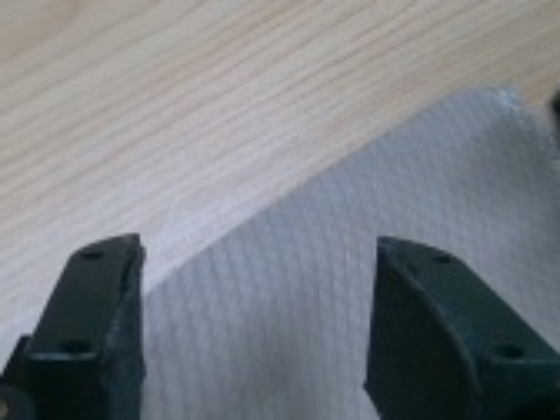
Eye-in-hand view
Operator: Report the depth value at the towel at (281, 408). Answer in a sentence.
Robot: From where the picture was taken, the towel at (281, 408) is about 0.129 metres away.
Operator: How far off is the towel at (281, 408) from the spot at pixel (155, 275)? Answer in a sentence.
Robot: The distance from the spot at pixel (155, 275) to the towel at (281, 408) is 0.037 metres.
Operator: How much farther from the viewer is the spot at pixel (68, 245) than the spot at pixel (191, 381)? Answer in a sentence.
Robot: The front-to-back separation from the spot at pixel (191, 381) back to the spot at pixel (68, 245) is 0.020 metres.
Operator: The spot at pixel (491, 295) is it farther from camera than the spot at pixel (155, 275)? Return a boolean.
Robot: false
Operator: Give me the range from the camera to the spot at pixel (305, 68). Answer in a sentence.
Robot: The range from the camera to the spot at pixel (305, 68) is 0.187 metres.
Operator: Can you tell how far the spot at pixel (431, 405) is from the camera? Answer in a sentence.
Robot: The depth at the spot at pixel (431, 405) is 0.080 metres.
